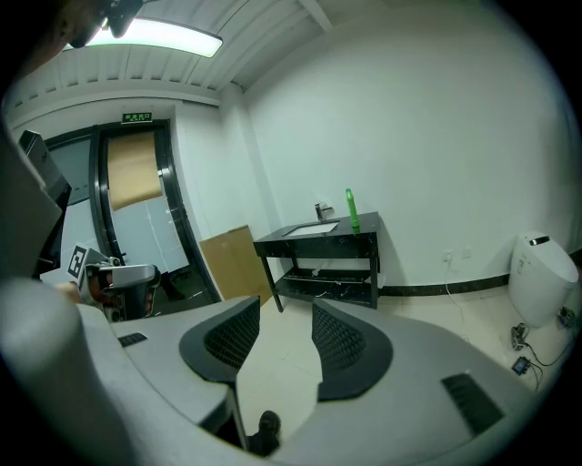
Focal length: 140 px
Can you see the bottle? yes
